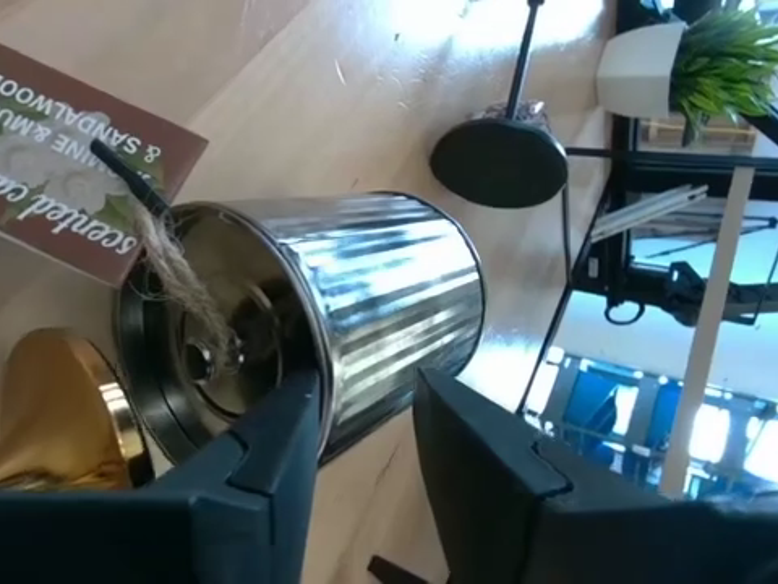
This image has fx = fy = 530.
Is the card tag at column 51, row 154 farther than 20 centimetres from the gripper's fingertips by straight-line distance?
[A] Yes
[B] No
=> B
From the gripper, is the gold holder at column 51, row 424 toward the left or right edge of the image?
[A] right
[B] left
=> B
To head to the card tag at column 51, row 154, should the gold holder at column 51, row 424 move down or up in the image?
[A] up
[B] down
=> A
